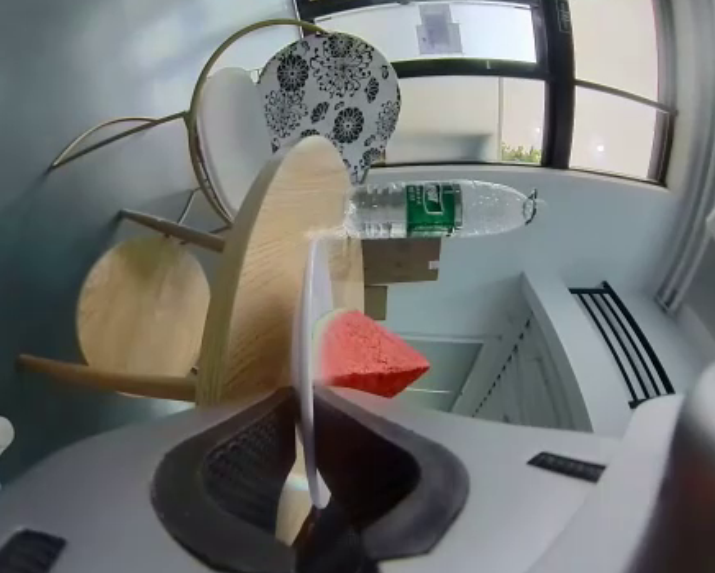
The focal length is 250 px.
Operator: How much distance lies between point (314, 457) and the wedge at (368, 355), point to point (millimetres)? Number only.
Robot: 57
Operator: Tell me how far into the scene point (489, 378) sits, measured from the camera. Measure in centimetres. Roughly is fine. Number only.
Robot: 358
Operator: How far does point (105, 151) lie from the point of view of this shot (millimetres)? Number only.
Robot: 407
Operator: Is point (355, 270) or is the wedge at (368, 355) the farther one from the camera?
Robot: point (355, 270)
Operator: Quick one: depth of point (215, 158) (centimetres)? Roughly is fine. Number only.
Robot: 36
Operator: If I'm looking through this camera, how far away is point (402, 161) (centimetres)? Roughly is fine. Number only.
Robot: 247
